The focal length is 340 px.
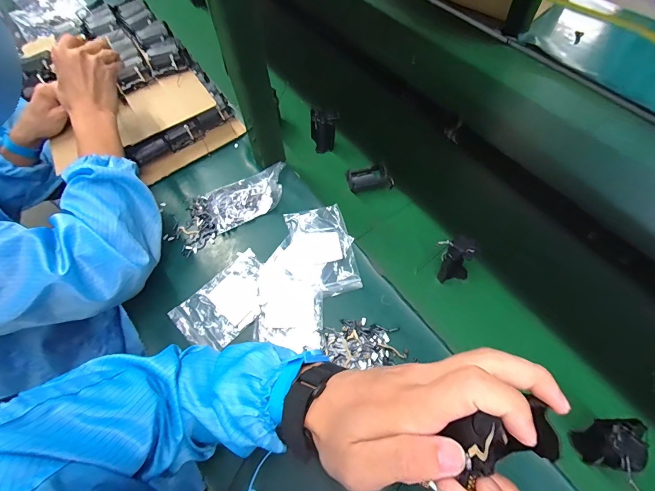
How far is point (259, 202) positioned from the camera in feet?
1.924

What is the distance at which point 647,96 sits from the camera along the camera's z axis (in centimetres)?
84.6

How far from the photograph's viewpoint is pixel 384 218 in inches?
22.91

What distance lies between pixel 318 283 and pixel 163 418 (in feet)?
0.842

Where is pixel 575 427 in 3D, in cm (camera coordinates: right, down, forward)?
(30.0, 22.1, 41.5)

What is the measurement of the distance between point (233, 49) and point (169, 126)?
27.1cm

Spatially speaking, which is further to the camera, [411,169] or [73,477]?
[411,169]

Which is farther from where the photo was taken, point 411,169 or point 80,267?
point 411,169

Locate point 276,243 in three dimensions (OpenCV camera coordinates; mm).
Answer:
(-82, -3, 553)

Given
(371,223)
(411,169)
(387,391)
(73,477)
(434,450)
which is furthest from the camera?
(411,169)

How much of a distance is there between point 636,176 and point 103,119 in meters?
1.244

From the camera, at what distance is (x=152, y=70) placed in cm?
68.4

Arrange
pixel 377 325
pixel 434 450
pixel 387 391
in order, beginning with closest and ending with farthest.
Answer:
pixel 434 450, pixel 387 391, pixel 377 325

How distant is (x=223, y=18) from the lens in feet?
1.269

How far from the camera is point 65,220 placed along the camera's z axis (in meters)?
0.427

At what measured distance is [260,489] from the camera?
406 millimetres

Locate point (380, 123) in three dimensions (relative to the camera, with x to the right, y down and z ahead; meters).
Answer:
(0.108, -0.246, 0.693)

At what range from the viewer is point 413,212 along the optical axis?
23.27 inches

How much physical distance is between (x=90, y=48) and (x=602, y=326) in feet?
3.111

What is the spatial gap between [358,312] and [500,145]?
36.27 inches

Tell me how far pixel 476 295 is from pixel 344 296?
19.8 cm

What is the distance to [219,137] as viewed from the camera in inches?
26.60

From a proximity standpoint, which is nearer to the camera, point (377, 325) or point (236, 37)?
point (236, 37)
